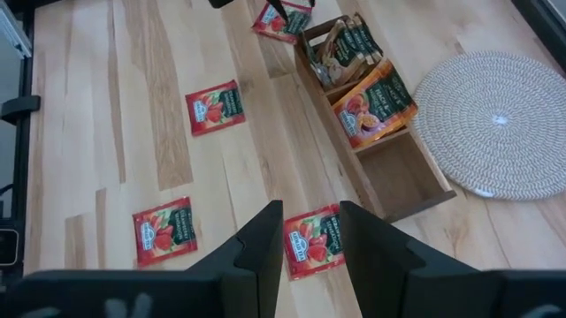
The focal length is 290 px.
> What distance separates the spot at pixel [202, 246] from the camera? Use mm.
about 337 millimeters
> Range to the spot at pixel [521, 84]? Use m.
about 0.350 meters
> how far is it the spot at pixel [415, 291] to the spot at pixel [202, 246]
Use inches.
about 12.4 inches
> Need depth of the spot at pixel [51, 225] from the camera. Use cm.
about 36.7 centimeters
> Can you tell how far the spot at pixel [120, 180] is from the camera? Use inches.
about 14.8 inches
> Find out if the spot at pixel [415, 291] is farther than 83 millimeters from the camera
no
